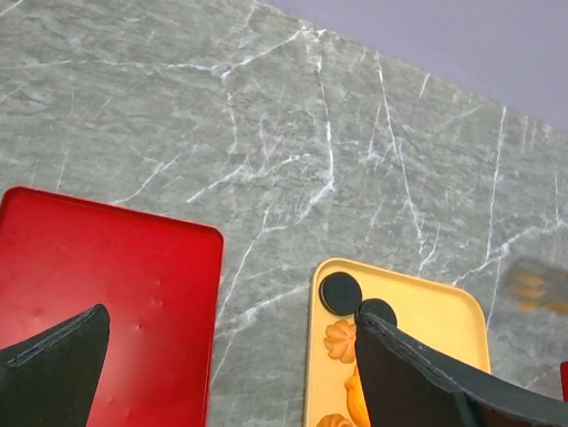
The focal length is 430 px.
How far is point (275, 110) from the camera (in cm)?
52.2
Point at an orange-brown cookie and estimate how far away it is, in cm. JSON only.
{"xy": [353, 399], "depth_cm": 41.0}
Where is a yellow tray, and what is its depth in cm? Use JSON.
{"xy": [430, 309], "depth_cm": 48.9}
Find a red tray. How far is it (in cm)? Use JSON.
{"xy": [61, 255], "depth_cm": 37.9}
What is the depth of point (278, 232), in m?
0.462
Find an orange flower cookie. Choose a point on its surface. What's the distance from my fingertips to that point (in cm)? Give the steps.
Where the fingertips would meet: at (230, 320), depth ≈ 14.9 cm
Orange flower cookie: at (339, 341), depth ≈ 42.7 cm
Forward = object depth − fingertip depth = 42.7 − 14.9 = 27.8 cm
Right of the fingertips ≈ 9.6 cm
Down from the fingertips ≈ 5.3 cm
Distance = √(forward² + right² + down²) = √(27.8² + 9.6² + 5.3²) = 29.9 cm
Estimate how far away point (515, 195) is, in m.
0.618
